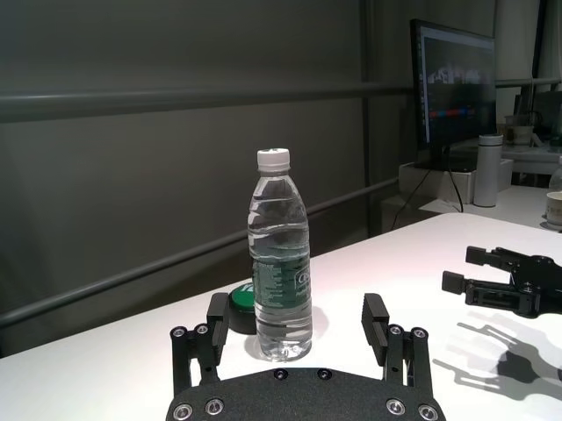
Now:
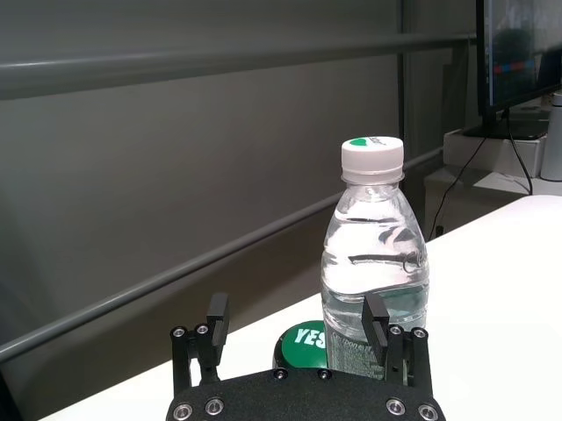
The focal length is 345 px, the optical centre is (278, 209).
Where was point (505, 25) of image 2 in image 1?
[438, 80]
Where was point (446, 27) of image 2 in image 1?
[405, 77]
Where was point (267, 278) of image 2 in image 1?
hidden
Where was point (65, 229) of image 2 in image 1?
[69, 227]
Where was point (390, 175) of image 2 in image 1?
[284, 167]
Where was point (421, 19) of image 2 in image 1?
[382, 70]
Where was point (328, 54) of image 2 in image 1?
[293, 96]
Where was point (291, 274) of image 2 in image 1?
hidden
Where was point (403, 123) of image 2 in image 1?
[368, 156]
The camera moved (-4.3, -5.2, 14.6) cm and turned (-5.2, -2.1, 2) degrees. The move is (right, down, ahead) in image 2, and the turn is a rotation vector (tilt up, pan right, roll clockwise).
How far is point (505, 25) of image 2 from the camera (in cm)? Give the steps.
Match in image 1: (438, 80)
Lens distortion: small
With the camera's turn undone = (438, 80) rotated by (5.2, 2.1, -2) degrees = (455, 34)
Shift in x = 455 - 505 = -50 px
Pixels from centre = 455 - 278 = 177 px
Depth = (focal length × move right - pixels from centre × move ahead) / shift = (345 × (-4.3) - 177 × 14.6) / (-50) = (-1483.5 - 2584.2) / (-50) = -4067.7 / (-50) = 81.4 cm
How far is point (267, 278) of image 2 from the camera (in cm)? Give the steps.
Match in image 1: hidden, so can't triangulate
Estimated depth ≈ 100.0 cm
